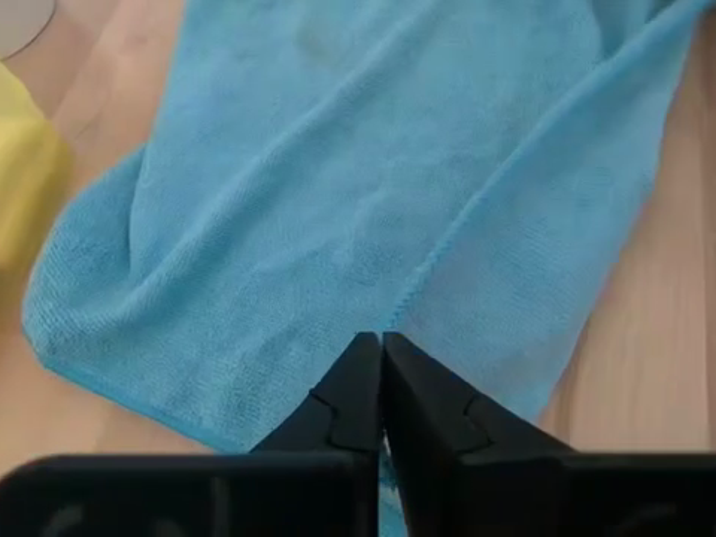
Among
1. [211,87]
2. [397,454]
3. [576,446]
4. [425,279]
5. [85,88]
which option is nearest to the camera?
[397,454]

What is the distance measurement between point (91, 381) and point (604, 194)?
0.786 ft

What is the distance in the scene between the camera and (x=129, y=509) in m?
0.04

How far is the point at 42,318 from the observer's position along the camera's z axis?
0.21 metres

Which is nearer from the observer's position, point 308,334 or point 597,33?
point 308,334

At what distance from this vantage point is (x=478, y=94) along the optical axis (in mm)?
247

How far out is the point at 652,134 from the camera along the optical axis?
0.21 meters

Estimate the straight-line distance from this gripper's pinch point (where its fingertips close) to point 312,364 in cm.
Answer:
10.0

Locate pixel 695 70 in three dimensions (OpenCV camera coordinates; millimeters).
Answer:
(154, -90, 226)

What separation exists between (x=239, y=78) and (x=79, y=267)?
0.461ft

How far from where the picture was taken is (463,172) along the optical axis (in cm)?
23.0

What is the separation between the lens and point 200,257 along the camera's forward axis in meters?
0.23

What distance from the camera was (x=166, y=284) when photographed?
22.0 cm

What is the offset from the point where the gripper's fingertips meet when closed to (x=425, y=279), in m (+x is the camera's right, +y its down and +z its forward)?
(0.023, -0.015, 0.097)

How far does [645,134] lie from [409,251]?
0.376 ft

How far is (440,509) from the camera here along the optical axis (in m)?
0.07

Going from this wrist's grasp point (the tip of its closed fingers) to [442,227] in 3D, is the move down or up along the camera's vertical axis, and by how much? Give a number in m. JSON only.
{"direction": "up", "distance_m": 0.038}

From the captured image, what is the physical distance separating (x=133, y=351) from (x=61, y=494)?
0.20m

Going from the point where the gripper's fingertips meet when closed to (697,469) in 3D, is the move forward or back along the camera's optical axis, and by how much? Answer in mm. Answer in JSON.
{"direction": "back", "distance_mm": 74}

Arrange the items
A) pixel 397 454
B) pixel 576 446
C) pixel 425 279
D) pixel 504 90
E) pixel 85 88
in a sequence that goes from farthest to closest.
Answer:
1. pixel 85 88
2. pixel 504 90
3. pixel 425 279
4. pixel 576 446
5. pixel 397 454

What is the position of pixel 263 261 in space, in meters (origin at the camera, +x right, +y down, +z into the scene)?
(-0.045, -0.003, 0.228)

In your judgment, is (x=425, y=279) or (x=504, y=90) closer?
(x=425, y=279)

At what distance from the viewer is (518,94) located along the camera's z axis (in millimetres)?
241

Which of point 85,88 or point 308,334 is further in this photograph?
point 85,88

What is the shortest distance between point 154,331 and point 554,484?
213mm

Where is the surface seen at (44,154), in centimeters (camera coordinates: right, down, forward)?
(-18.6, -6.7, 27.5)

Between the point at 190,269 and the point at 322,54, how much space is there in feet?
0.48
